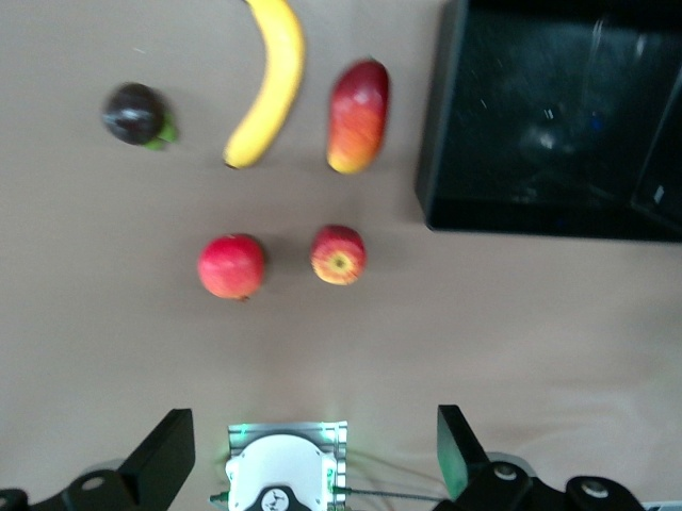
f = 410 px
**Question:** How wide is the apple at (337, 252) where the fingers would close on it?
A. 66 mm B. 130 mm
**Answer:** A

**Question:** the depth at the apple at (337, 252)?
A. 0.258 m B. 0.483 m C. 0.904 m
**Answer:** B

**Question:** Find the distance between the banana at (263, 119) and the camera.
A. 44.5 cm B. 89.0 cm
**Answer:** A

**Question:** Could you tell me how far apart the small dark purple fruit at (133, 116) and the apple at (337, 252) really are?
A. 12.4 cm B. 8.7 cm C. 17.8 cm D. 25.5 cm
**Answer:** D

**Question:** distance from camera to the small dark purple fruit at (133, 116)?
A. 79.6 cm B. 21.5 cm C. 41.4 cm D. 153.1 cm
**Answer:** C

